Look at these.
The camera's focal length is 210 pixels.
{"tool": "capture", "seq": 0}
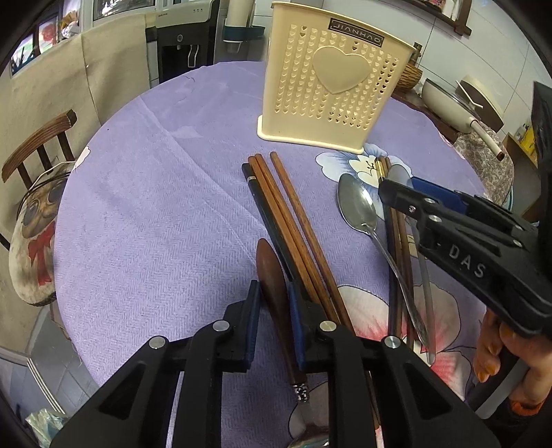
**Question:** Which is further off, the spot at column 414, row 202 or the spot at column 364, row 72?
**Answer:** The spot at column 364, row 72.

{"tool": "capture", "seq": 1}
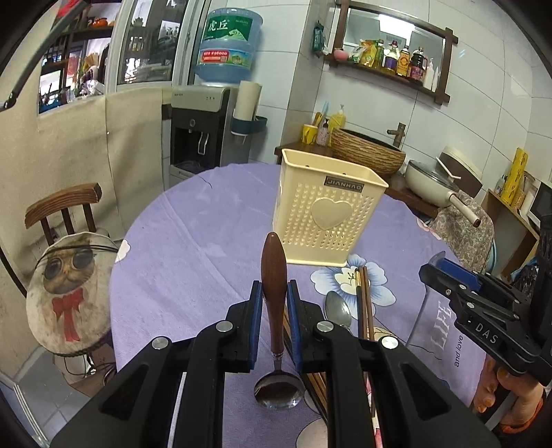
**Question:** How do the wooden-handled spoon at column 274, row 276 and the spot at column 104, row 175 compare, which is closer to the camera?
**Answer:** The wooden-handled spoon at column 274, row 276.

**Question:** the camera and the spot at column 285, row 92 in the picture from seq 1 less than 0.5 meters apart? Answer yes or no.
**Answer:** No.

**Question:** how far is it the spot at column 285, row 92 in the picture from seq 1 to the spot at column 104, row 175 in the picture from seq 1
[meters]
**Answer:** 0.885 meters.

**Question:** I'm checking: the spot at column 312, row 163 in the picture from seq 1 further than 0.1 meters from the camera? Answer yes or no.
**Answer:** Yes.

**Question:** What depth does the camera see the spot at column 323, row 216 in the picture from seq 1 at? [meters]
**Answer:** 0.274 meters.

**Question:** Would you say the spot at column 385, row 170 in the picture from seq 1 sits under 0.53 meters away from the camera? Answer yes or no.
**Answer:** No.

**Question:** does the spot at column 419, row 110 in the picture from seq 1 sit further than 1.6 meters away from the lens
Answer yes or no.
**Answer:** No.

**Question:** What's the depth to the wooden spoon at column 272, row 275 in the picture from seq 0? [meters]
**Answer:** 0.122 meters.

